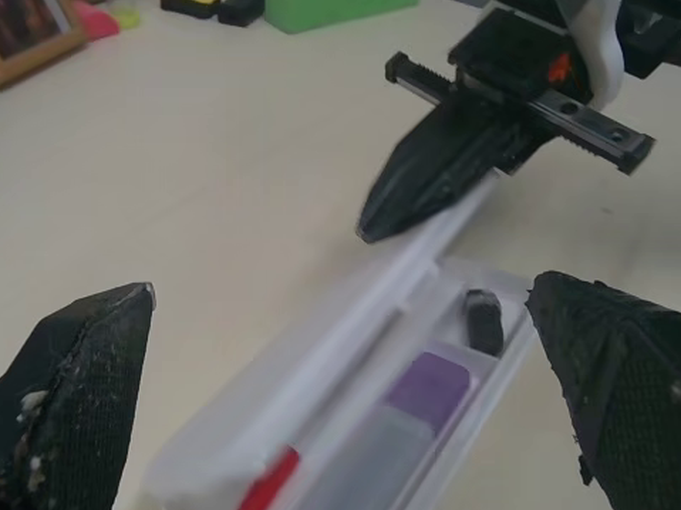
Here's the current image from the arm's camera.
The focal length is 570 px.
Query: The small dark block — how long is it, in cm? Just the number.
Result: 3.1
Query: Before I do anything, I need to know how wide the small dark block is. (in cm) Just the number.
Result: 1.7
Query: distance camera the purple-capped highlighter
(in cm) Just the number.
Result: 25.9
